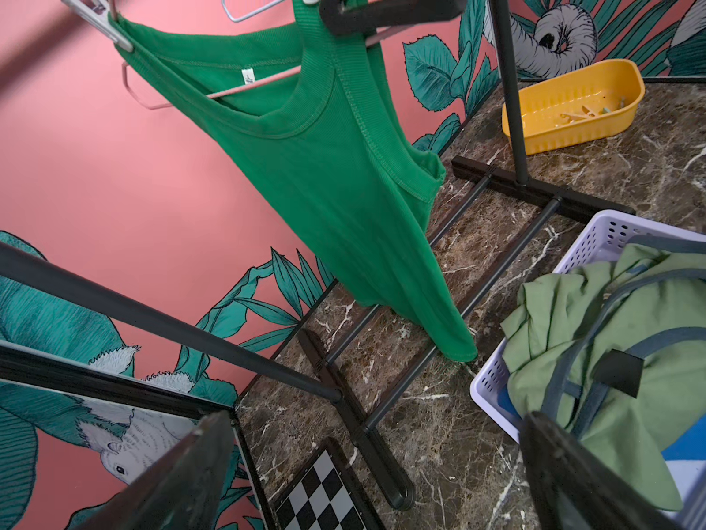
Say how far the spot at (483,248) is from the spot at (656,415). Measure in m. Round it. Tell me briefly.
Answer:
The distance of the spot at (483,248) from the spot at (656,415) is about 0.36 m.
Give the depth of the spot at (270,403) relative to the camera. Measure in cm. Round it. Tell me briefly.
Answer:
The camera is separated from the spot at (270,403) by 71 cm.
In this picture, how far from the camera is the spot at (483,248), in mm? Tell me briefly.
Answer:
From the viewpoint of this photo, the spot at (483,248) is 601 mm away.
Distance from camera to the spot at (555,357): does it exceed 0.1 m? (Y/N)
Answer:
Y.
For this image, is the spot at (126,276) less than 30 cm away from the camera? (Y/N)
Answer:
N.
